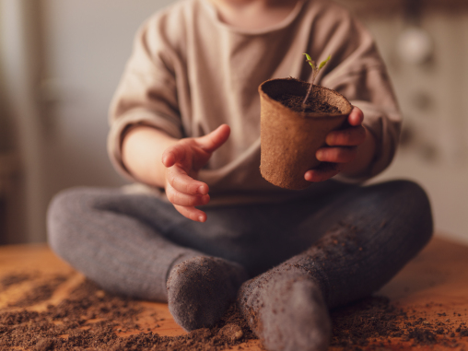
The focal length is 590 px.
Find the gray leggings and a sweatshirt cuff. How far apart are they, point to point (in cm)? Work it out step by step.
Gray leggings: at (228, 233), depth ≈ 63.2 cm
Sweatshirt cuff: at (127, 125), depth ≈ 61.4 cm
Difference across the image ≈ 15.3 cm
Depth difference = 63.2 - 61.4 = 1.8 cm
Straight-line distance = √(difference across the image² + depth difference²) = √(15.3² + 1.8²) = 15.4 cm
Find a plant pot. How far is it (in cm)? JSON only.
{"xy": [295, 131], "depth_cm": 43.6}
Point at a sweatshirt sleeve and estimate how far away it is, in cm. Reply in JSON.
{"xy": [145, 91], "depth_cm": 64.1}
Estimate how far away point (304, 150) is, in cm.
45.0
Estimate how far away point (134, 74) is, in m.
0.665
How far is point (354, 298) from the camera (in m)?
0.526
